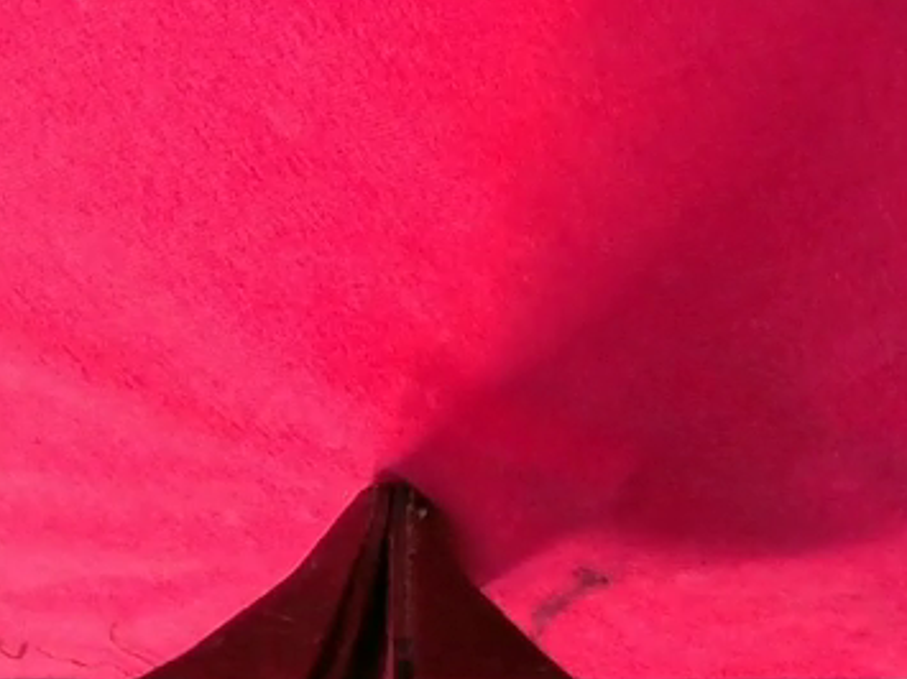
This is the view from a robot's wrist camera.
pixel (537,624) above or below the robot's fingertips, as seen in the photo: below
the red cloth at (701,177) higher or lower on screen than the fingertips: higher
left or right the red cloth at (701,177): right
